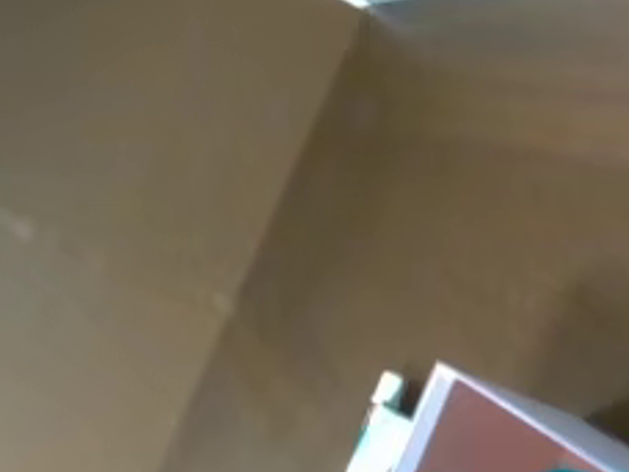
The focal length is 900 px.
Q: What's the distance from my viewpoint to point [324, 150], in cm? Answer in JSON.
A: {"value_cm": 105.8}
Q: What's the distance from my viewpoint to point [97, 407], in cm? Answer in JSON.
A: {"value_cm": 112.5}
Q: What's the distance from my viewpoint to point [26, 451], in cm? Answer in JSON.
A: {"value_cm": 110.7}
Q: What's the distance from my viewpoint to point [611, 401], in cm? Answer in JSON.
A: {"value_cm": 46.3}
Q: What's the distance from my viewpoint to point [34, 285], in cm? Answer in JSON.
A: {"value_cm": 108.4}
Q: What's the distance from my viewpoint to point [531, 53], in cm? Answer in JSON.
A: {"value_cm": 69.1}
